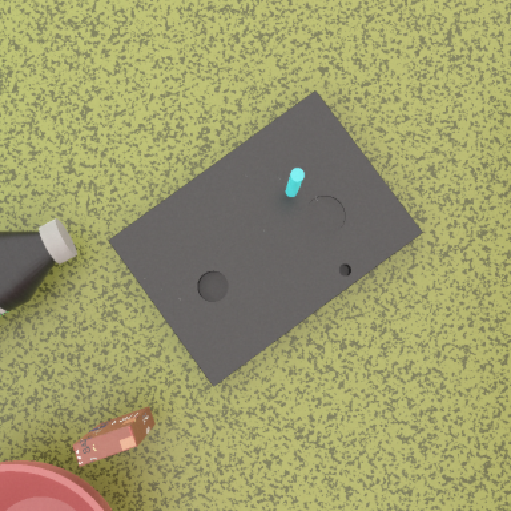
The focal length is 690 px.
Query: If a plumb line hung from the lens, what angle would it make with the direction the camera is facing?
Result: about 4°
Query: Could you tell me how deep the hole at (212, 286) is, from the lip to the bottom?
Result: about 0.014 m
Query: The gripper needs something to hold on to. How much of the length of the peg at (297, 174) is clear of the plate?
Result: about 0.065 m
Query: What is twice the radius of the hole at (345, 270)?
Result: about 0.009 m
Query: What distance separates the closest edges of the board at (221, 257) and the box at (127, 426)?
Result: about 0.048 m
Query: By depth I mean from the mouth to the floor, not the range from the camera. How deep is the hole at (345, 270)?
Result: about 0.014 m
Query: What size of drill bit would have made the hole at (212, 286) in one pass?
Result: about 0.023 m
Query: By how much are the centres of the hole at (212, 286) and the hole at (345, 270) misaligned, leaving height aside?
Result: about 0.097 m
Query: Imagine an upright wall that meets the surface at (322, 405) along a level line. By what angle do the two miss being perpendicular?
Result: about 0°
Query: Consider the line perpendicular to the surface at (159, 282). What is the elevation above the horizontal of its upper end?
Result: about 90°
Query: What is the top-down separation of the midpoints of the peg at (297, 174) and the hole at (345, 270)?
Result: about 0.070 m
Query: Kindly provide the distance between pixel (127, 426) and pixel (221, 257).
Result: about 0.141 m
